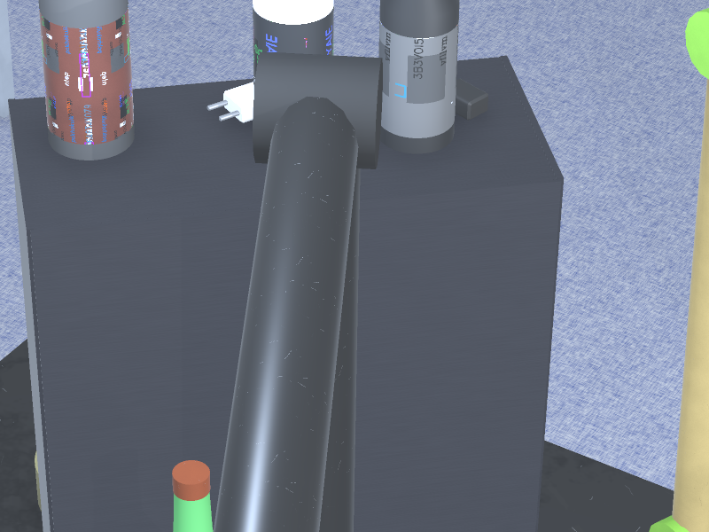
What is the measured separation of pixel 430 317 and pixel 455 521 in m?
0.228

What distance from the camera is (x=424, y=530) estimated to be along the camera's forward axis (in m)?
2.147

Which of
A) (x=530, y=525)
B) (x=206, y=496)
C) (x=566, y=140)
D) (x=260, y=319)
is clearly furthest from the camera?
(x=566, y=140)

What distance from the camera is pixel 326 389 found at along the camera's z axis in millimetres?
1528

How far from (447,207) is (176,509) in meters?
0.324

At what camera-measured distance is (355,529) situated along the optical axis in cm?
213.1

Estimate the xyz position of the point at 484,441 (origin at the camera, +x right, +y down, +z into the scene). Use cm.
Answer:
(11.1, 14.9, 209.9)

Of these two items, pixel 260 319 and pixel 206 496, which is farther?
pixel 206 496

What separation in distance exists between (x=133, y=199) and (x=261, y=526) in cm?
56.4

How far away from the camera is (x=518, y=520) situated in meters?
2.160

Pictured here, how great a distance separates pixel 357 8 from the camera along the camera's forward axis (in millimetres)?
4896

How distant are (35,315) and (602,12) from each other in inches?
121.83

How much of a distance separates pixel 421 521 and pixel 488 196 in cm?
33.9

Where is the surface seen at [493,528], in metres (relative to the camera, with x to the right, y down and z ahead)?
(0.122, 0.230, 2.160)

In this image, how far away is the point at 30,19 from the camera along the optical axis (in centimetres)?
484.3

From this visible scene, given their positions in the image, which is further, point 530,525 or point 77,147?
point 530,525

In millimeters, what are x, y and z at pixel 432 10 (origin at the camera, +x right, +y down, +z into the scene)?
(61, -199, 1913)

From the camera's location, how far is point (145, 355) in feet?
6.492

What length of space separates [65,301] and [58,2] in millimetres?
234

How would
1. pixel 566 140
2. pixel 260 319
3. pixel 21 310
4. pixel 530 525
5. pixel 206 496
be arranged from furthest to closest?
pixel 566 140 > pixel 21 310 > pixel 530 525 > pixel 206 496 > pixel 260 319

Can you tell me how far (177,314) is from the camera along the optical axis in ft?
6.433

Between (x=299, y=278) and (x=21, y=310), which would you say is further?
(x=21, y=310)

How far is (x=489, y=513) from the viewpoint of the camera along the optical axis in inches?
84.63
